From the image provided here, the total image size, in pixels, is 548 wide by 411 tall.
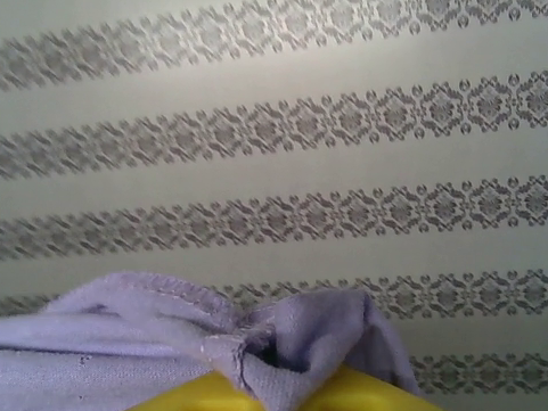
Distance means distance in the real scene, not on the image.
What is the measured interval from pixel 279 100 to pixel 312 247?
0.713 ft

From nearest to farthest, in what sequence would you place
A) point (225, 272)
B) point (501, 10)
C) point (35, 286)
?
point (501, 10)
point (225, 272)
point (35, 286)

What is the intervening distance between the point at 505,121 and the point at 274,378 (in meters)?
0.598

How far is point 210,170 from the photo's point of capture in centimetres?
65.5

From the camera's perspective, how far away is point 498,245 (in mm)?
620

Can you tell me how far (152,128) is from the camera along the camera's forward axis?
65.1 centimetres

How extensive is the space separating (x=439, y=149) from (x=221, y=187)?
1.010 feet

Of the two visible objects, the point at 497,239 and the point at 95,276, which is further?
the point at 95,276

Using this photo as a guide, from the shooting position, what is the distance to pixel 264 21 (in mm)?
591

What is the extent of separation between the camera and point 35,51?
2.115 feet

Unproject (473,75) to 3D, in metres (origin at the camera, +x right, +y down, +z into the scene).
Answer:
(0.254, -0.166, 0.567)

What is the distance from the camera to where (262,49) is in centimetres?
60.0

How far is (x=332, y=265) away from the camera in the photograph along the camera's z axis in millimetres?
666

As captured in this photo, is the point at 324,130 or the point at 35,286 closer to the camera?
the point at 324,130

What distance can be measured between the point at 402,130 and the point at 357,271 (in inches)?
8.43

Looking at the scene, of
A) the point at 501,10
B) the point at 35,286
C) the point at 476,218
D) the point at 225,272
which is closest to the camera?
the point at 501,10

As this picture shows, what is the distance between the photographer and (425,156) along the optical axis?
23.75 inches

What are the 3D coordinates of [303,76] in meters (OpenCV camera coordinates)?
(0.040, -0.173, 0.602)

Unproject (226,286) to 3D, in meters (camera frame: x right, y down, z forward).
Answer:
(-0.075, 0.126, 0.701)

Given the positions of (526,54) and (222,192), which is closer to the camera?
(526,54)

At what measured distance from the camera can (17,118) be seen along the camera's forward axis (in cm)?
67.5

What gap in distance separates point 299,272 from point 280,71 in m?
0.293
